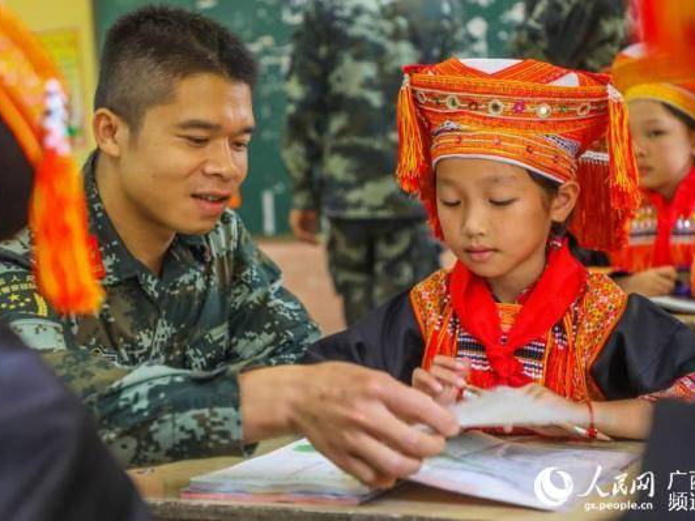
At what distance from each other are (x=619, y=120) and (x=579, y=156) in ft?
0.43

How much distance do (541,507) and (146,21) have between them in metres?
1.36

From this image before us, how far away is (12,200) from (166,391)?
1.61 ft

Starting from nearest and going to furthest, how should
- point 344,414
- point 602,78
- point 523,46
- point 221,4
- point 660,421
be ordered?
point 660,421, point 344,414, point 602,78, point 523,46, point 221,4

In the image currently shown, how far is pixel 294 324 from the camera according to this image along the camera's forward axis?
2.41 meters

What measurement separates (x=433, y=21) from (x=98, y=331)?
8.23ft

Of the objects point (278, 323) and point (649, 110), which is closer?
point (278, 323)

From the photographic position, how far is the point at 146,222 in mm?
2286

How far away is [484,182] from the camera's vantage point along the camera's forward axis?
2.08 metres

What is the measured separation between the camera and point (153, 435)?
63.0 inches

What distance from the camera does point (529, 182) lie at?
210 centimetres

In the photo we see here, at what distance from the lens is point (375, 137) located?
4.39m

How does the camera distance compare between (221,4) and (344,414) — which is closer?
(344,414)

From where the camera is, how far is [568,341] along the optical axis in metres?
2.04

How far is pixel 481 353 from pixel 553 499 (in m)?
0.63

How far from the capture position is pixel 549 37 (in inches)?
163

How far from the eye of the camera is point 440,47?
4.39 m

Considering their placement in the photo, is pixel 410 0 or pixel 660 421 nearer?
pixel 660 421

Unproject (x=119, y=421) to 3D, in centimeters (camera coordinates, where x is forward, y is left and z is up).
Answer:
(161, 30, -21)

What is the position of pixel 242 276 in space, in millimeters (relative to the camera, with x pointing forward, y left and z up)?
(2441, 211, -31)

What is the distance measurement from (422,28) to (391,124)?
0.36 meters

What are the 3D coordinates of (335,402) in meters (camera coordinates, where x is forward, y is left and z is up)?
(1.47, 0.01, -0.17)

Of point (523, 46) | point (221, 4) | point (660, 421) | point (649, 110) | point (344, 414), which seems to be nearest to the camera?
point (660, 421)
